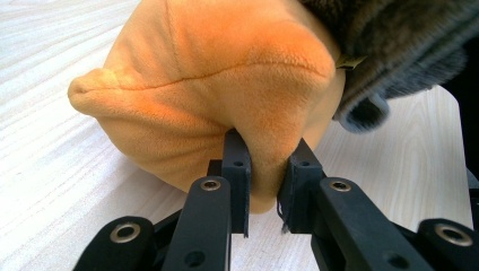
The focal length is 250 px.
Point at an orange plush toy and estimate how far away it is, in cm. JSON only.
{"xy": [216, 85], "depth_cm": 10.0}
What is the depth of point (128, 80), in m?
0.095
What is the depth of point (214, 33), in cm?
9.9
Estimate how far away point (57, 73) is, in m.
0.178
